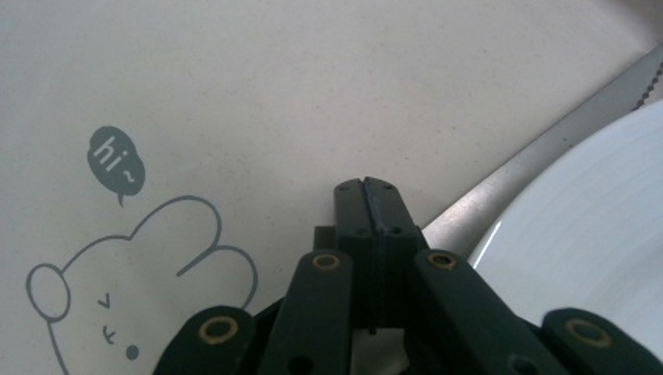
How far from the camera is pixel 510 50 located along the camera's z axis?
4.74 inches

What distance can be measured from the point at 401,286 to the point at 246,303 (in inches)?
2.20

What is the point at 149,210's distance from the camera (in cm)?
12.0

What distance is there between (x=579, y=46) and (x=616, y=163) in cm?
6.3

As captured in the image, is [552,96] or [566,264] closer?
[566,264]

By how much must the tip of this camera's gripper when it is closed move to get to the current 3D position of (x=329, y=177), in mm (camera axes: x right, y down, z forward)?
(-9, -12, 4)

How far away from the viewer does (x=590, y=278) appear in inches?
3.05

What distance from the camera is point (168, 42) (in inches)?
5.33

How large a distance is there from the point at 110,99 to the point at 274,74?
6.6cm

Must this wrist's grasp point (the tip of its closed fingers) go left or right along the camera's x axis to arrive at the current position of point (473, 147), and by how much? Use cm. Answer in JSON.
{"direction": "right", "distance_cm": 3.9}

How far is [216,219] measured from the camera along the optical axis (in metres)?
0.117

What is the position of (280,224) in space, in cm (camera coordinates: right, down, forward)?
(-1.7, 1.2, 11.5)

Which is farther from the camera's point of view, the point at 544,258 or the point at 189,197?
the point at 189,197

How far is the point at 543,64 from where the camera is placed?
0.387ft

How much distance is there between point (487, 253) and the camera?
0.249ft

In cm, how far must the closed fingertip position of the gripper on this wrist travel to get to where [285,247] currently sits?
2.6

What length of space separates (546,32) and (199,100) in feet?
0.424

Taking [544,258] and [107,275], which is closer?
[544,258]

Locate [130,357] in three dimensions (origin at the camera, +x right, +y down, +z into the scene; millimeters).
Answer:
(-65, 55, 110)

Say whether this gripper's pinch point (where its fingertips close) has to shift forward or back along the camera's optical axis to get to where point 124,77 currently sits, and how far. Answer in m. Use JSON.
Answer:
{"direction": "forward", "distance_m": 0.022}

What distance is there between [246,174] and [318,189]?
0.026 meters

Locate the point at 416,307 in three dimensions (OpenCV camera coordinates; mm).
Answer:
(18, 24, 70)

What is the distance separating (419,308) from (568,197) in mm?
44

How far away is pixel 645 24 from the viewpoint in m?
0.114

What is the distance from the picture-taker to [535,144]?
111 millimetres
